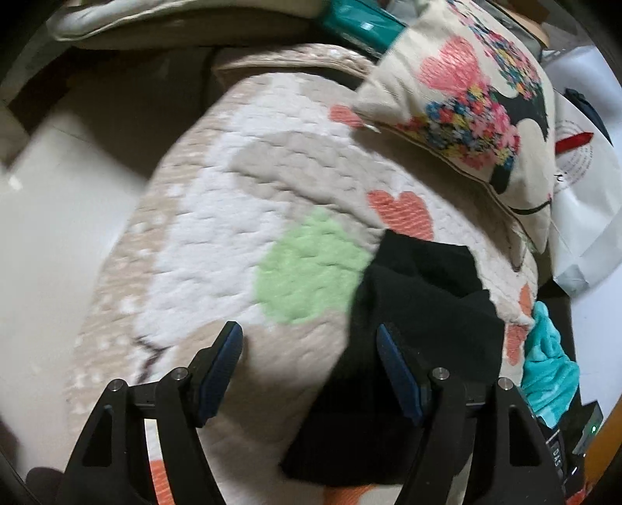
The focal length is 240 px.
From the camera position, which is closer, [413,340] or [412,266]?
[413,340]

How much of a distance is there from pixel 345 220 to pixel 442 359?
128 mm

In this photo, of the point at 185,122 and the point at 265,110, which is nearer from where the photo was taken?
the point at 265,110

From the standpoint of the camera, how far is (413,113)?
17.4cm

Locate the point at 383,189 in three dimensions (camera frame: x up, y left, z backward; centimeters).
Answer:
(6.8, -7.0, -21.3)

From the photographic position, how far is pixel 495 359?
0.148 metres

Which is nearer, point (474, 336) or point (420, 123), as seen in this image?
point (474, 336)

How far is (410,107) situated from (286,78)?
14.6 centimetres

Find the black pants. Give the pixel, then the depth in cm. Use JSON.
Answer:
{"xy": [420, 310], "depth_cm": 13.6}

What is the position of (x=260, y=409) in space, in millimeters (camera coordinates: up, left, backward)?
(-95, 32, -130)

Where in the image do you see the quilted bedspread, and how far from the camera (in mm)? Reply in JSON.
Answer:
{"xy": [218, 217], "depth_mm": 154}

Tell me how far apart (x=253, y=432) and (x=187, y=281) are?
10.8 cm

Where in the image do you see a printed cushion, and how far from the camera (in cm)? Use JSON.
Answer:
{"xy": [478, 101], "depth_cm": 15.0}

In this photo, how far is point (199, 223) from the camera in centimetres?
14.9

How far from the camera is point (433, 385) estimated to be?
0.067 meters

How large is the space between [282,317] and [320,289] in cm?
3.4

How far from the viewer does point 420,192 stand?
237mm

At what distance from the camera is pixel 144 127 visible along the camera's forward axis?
467mm

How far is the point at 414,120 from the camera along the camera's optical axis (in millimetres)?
179

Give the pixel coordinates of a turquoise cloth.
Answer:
(548, 365)

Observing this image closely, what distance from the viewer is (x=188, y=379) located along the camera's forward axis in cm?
6.8
